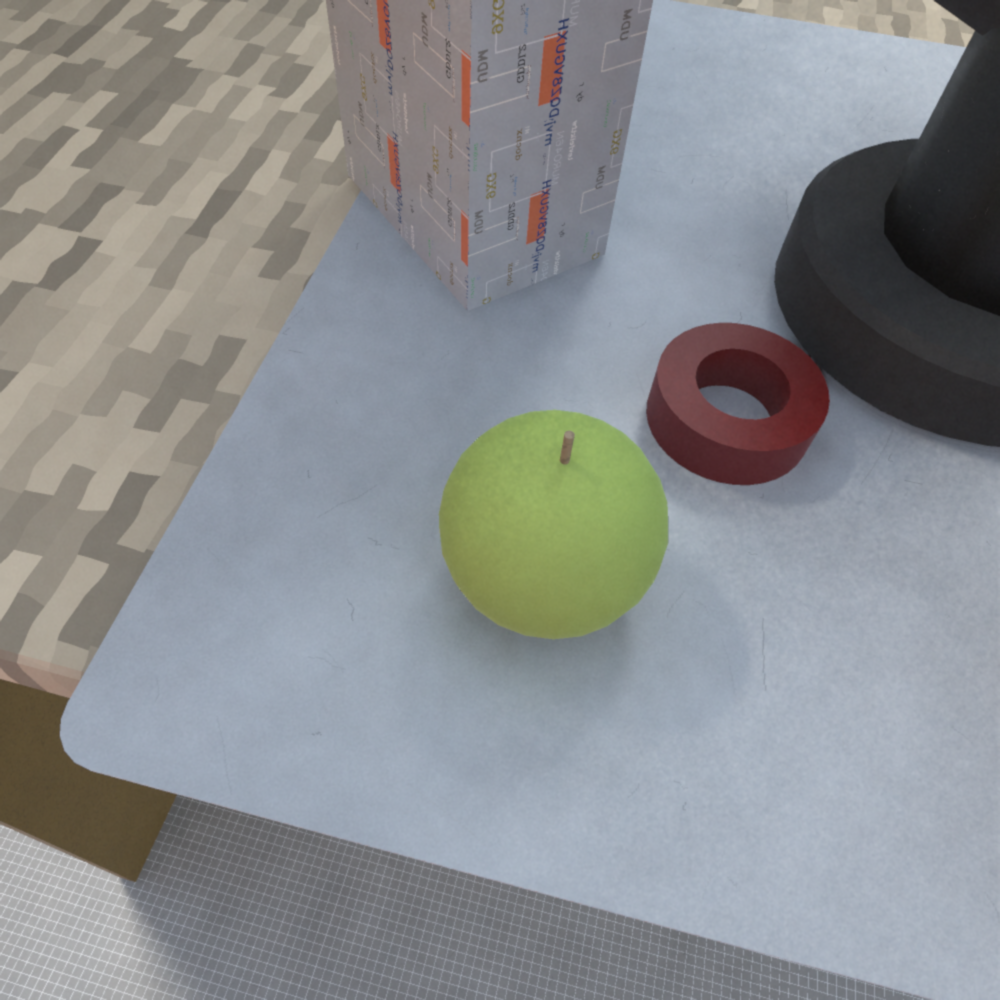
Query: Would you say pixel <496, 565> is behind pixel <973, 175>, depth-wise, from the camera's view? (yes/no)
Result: No
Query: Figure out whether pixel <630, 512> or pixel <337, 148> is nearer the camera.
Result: Pixel <630, 512>
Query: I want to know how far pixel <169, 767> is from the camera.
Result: Approx. 8.0 inches
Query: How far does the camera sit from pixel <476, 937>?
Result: Approx. 33.9 inches
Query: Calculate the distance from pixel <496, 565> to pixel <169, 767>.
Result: Approx. 4.0 inches
